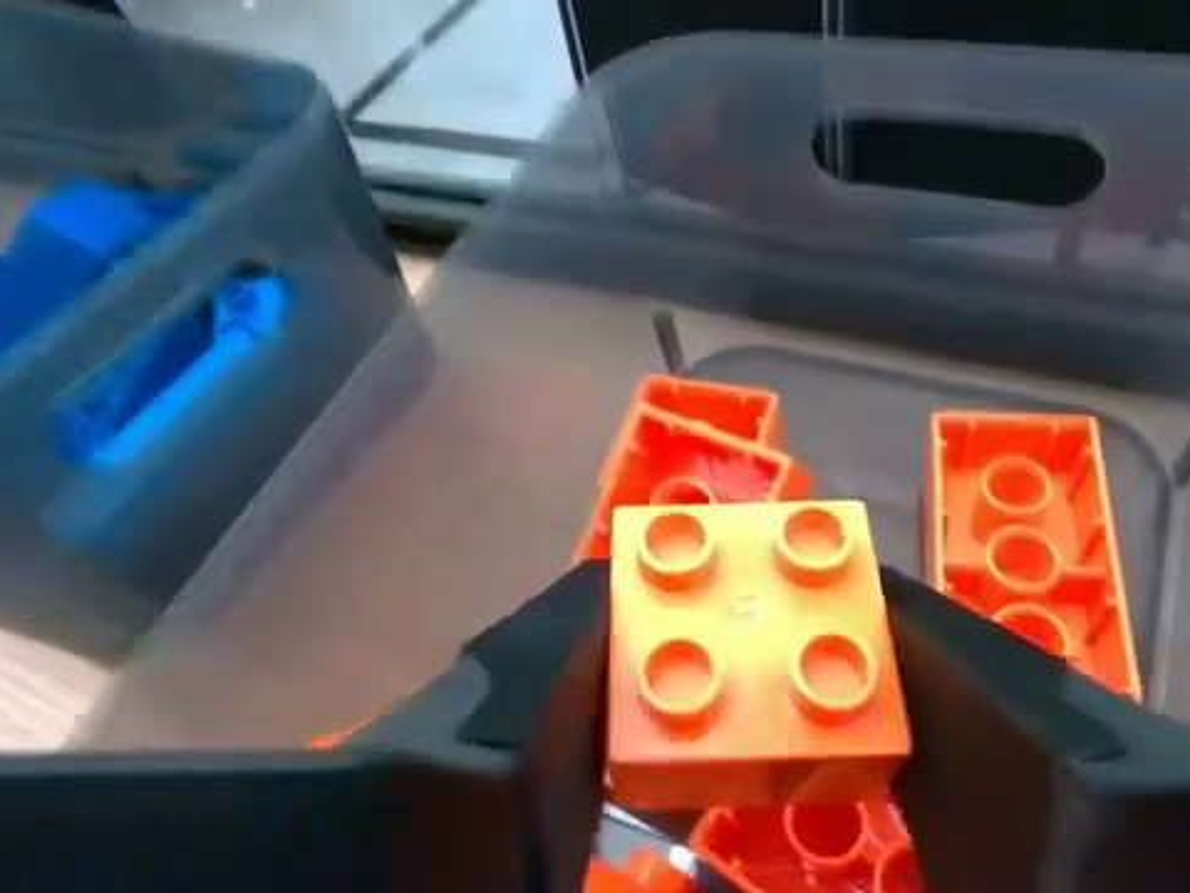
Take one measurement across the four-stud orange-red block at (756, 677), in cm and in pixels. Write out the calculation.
Real span ≈ 3.4 cm
Edge pixels: (751, 503), (760, 803)
Span in pixels = sqrt((760 - 751)^2 + (803 - 503)^2) = 300 px
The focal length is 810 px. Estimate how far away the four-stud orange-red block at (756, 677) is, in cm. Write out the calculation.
Distance = focal length * real span / span in pixels = 810 * 3.4 / 300 = 9.2 cm
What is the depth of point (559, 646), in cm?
7.6
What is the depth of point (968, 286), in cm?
19.0
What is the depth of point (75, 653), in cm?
20.3
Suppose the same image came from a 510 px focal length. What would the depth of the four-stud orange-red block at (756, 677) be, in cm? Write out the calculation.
Distance = focal length * real span / span in pixels = 510 * 3.4 / 300 = 5.8 cm
